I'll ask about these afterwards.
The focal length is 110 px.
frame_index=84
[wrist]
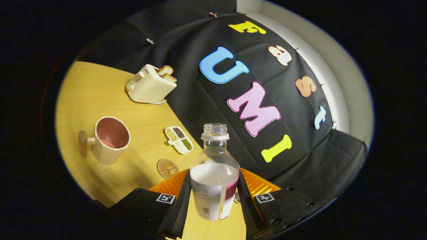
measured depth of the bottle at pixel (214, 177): 99 mm
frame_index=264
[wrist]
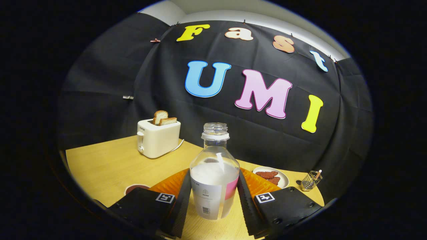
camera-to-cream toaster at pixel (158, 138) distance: 407 mm
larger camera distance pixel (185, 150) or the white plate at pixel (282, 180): pixel (185, 150)
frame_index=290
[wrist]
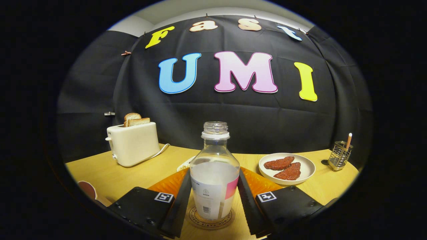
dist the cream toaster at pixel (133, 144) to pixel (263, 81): 671 mm
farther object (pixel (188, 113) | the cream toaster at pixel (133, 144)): pixel (188, 113)
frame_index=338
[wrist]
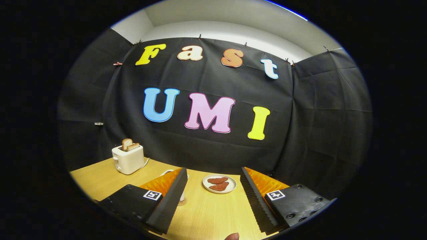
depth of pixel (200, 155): 800 mm
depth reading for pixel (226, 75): 793 mm
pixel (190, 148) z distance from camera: 794 mm
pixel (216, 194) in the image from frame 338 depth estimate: 439 mm
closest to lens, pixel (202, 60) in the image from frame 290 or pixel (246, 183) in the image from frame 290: pixel (246, 183) in the image from frame 290
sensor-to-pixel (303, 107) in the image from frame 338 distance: 739 mm
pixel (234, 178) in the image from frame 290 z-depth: 104 mm
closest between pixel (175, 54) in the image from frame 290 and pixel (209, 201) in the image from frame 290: pixel (209, 201) in the image from frame 290
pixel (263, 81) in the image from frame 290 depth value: 498 mm
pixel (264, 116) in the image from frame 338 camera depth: 815 mm
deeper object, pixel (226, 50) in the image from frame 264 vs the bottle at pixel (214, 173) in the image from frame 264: pixel (226, 50) in the image from frame 264
